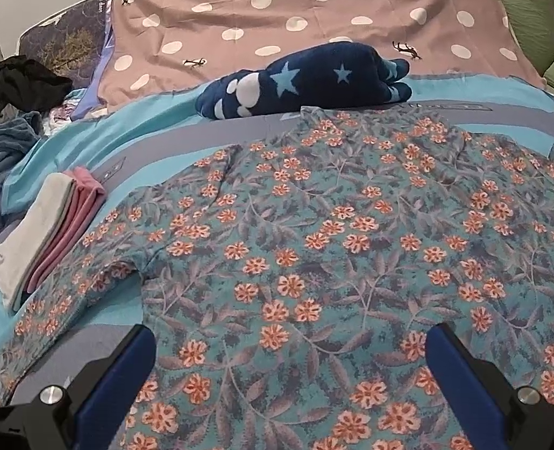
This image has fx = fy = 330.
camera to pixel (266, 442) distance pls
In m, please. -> 0.151 m
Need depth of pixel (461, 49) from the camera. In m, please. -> 0.822 m
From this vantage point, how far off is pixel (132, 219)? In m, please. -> 0.330 m
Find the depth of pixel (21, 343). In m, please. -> 0.288 m
